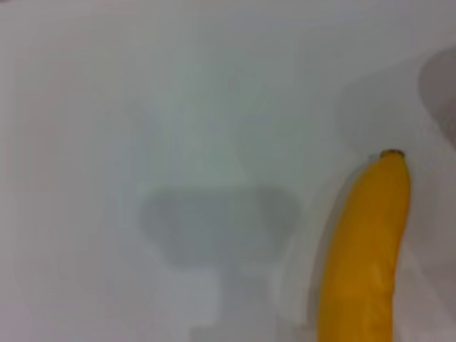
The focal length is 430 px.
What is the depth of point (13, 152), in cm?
31.6
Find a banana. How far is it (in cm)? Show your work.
Pixel: (367, 241)
Edge pixels: (331, 243), (398, 251)
Size in pixels = sqrt((398 - 331)^2 + (251 - 243)^2) = 67 px
True size ≈ 3.6 cm
Distance = focal length * true size / size in pixels = 430 * 3.6 / 67 = 23.1 cm
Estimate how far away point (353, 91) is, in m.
0.323
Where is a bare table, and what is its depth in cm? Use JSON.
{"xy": [179, 107], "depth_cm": 32.5}
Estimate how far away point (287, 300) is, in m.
0.267
